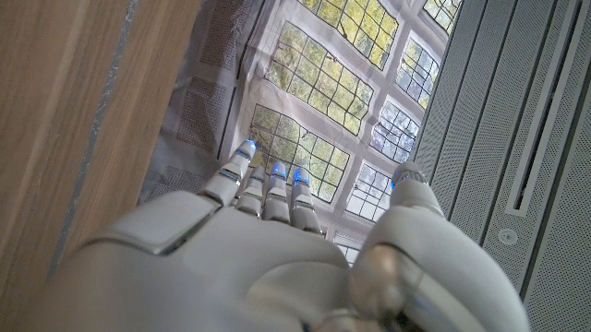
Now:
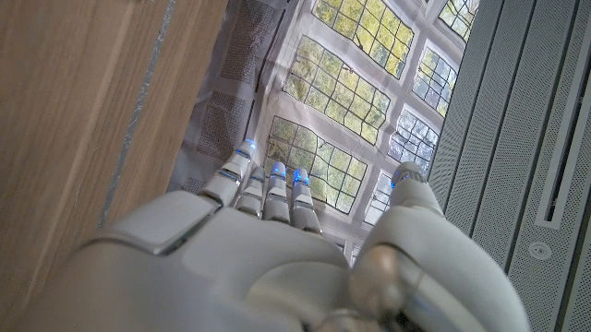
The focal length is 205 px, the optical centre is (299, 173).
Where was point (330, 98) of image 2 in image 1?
[313, 87]
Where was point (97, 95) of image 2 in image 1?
[56, 78]
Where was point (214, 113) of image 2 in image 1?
[194, 100]
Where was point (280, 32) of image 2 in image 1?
[262, 17]
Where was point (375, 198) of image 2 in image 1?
[356, 188]
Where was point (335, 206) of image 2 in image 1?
[318, 195]
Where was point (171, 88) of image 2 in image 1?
[144, 73]
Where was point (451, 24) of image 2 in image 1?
[434, 16]
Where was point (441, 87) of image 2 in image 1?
[423, 79]
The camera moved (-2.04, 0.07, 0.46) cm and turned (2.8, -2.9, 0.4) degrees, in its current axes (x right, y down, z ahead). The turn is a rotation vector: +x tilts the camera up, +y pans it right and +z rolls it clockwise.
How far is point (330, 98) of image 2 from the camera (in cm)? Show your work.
In image 1: (313, 87)
Lens distortion: small, but non-square pixels can throw off triangulation
Depth by eye ≈ 59.6 cm
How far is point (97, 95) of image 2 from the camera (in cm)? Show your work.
In image 1: (56, 78)
Lens distortion: small, but non-square pixels can throw off triangulation
Depth by eye ≈ 22.5 cm
